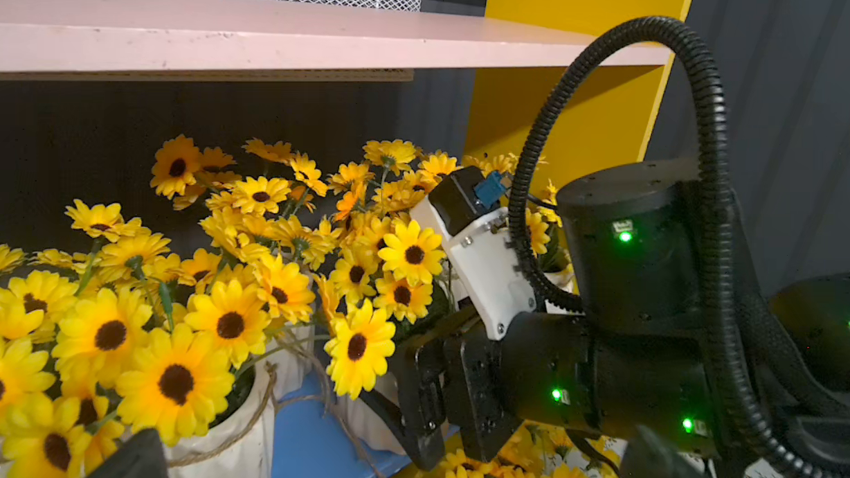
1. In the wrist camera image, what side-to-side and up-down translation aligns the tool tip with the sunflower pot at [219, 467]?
0.089 m left / 0.141 m down
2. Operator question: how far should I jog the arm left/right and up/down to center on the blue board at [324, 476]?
0.044 m left / 0.210 m down
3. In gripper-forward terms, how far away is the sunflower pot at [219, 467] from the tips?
roughly 0.090 m
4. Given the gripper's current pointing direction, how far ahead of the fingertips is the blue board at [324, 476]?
roughly 0.130 m
